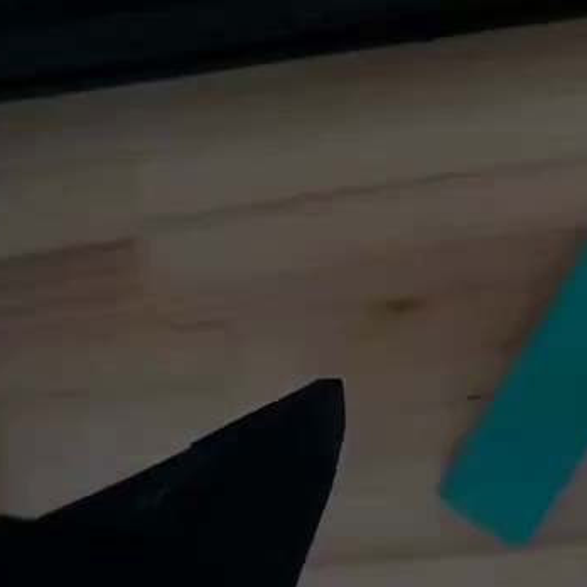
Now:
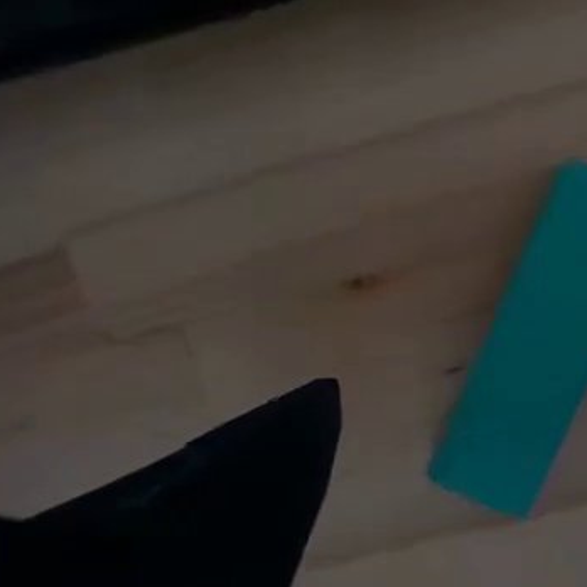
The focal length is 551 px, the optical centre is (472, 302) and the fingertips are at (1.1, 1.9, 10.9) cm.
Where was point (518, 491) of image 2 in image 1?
[522, 517]
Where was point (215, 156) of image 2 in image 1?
[292, 172]
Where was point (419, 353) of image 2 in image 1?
[443, 378]
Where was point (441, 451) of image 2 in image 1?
[453, 470]
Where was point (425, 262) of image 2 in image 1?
[461, 295]
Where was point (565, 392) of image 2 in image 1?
[580, 429]
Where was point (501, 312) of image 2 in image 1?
[528, 348]
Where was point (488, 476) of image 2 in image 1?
[496, 499]
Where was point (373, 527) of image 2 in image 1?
[378, 538]
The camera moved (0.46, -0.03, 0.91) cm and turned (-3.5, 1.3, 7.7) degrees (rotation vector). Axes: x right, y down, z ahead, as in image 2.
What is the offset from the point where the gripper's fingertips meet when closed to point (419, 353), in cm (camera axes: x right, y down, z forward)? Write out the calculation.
Same point in image 1: (443, 378)
Lens distortion: small
Without the rotation = (443, 378) rotated by (3.5, -1.3, -7.7) degrees = (439, 348)
Parallax in x = 439 - 419 = 20 px
Pixels from centre = 439 - 472 = -33 px
Depth = (focal length * move right - pixels from centre * move ahead) / parallax = (551 * 0.46 - (-33) * 0.91) / 20 = (253.46 - (-30.03)) / 20 = 283.49 / 20 = 14.2 cm
Right of the camera = (x - centre x) * depth / focal length = (419 - 472) * 14.2 / 551 = -1.4 cm
Down from the camera = (y - centre y) * depth / focal length = (353 - 302) * 14.2 / 551 = 1.3 cm
From the fingertips = (right, down, depth) - fingertips = (-1.4, 1.3, 14.2) - (1.1, 1.9, 10.9) = (-2.5, -0.6, 3.3) cm
Between the fingers? no
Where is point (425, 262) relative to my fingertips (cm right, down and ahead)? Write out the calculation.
Same point in image 1: (461, 295)
Lens distortion: small
Without the rotation = (461, 295) rotated by (3.5, -1.3, -7.7) degrees = (445, 264)
Parallax in x = 445 - 425 = 20 px
Pixels from centre = 445 - 472 = -27 px
Depth = (focal length * move right - pixels from centre * move ahead) / parallax = (551 * 0.46 - (-27) * 0.91) / 20 = (253.46 - (-24.57)) / 20 = 278.03 / 20 = 13.9 cm
Right of the camera = (x - centre x) * depth / focal length = (425 - 472) * 13.9 / 551 = -1.2 cm
Down from the camera = (y - centre y) * depth / focal length = (262 - 302) * 13.9 / 551 = -1.0 cm
From the fingertips = (right, down, depth) - fingertips = (-1.2, -1.0, 13.9) - (1.1, 1.9, 10.9) = (-2.3, -2.9, 3.0) cm
Between the fingers? no
